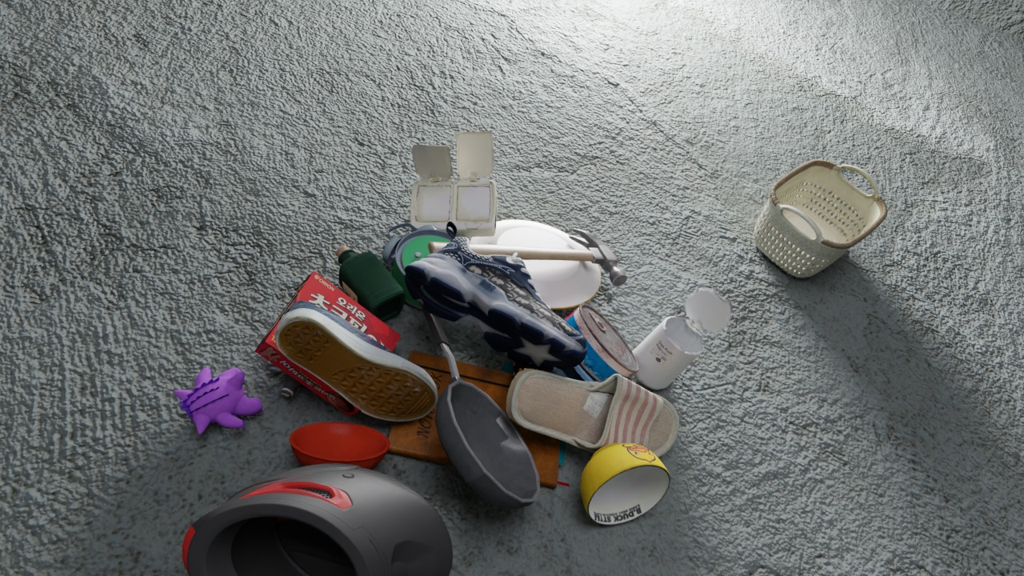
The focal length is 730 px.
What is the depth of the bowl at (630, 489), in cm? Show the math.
Edge pixels: (579, 484), (669, 484)
Physical size across the view ~ 11.7 cm
Size in the image = 669 - 579 = 90 px
Distance = focal length * physical size / size in the image = 730 * 11.7 / 90 = 94.9 cm
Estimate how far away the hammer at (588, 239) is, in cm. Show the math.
Edge pixels: (429, 244), (626, 280)
Physical size across the view ~ 31.9 cm
Size in the image = sqrt((626 - 429)**2 + (280 - 244)**2) = 200 px
Distance = focal length * physical size / size in the image = 730 * 31.9 / 200 = 116.4 cm
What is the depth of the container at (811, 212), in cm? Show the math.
Edge pixels: (763, 255), (868, 174)
Physical size across the view ~ 25.3 cm
Size in the image = sqrt((868 - 763)**2 + (255 - 174)**2) = 133 px
Distance = focal length * physical size / size in the image = 730 * 25.3 / 133 = 138.9 cm
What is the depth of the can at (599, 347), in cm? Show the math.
Edge pixels: (581, 305), (630, 377)
Physical size across the view ~ 13.0 cm
Size in the image = sqrt((630 - 581)**2 + (377 - 305)**2) = 87 px
Distance = focal length * physical size / size in the image = 730 * 13.0 / 87 = 109.1 cm
